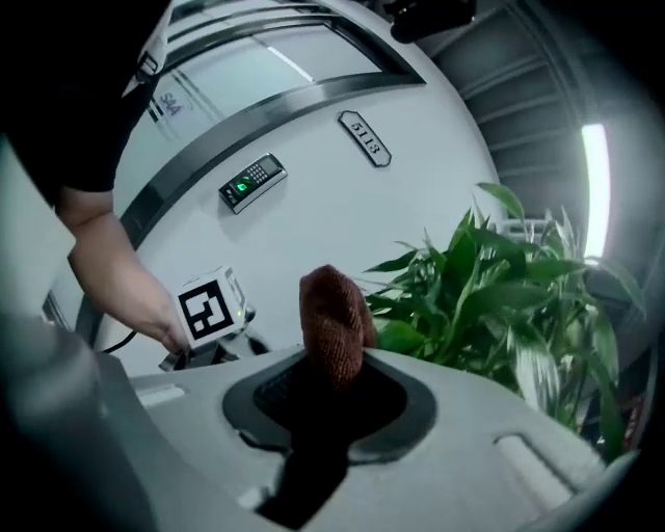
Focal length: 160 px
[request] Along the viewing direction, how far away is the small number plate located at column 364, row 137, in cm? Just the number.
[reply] 49.0
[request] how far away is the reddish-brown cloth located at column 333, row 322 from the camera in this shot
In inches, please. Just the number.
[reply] 3.3
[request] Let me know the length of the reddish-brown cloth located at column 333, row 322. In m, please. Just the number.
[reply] 0.070
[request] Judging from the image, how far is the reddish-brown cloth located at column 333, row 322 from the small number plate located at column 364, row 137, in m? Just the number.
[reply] 0.666
